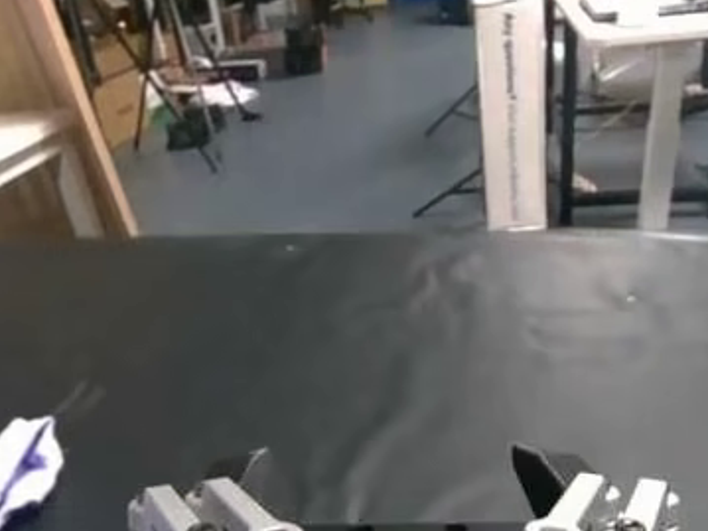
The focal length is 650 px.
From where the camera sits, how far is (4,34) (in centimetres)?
149.5

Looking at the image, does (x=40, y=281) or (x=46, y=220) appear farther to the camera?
(x=46, y=220)

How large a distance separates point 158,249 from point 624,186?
226.8 centimetres

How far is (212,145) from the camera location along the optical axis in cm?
378.2

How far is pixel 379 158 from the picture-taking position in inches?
124.86

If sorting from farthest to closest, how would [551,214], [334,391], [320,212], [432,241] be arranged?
1. [320,212]
2. [551,214]
3. [432,241]
4. [334,391]

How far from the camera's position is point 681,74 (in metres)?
1.25

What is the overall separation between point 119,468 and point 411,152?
293.1cm

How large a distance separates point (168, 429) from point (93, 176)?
1013 mm

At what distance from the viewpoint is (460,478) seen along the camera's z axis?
327 mm

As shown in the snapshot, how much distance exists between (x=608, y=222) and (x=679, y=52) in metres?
1.09

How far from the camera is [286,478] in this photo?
343 mm

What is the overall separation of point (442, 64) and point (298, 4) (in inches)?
89.64

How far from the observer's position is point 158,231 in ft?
9.20

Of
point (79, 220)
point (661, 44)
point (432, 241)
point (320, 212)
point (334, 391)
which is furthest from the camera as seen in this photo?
point (320, 212)

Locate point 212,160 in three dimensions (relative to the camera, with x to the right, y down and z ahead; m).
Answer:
(-0.756, -0.552, 3.512)

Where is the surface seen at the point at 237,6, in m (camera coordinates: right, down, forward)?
(-1.021, -2.260, 5.864)

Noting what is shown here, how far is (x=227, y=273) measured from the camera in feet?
1.83

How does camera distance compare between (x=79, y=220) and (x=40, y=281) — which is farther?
(x=79, y=220)

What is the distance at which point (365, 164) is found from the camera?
314.3 centimetres

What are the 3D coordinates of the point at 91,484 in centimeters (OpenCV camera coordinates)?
(-14.8, 12.3, 35.9)

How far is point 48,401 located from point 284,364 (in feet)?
0.53

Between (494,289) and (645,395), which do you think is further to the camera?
(494,289)
